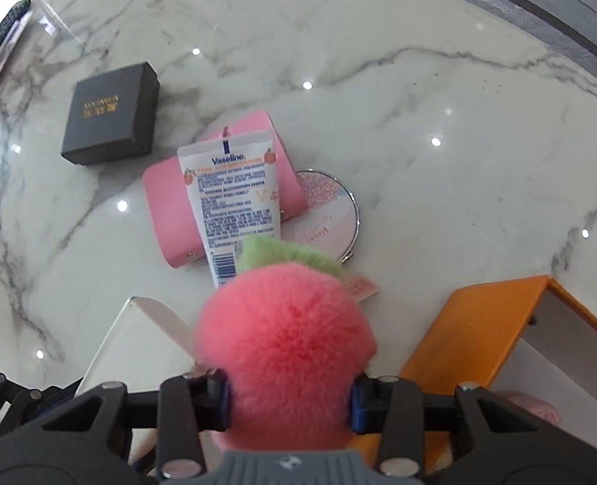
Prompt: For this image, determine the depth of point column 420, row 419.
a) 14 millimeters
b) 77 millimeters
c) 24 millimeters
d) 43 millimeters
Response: b)

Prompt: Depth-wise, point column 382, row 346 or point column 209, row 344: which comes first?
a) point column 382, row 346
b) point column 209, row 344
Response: b)

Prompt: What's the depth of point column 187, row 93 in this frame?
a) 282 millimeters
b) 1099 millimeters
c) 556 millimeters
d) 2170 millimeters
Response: a)

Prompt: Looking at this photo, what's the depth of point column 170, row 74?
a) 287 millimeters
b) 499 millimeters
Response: a)

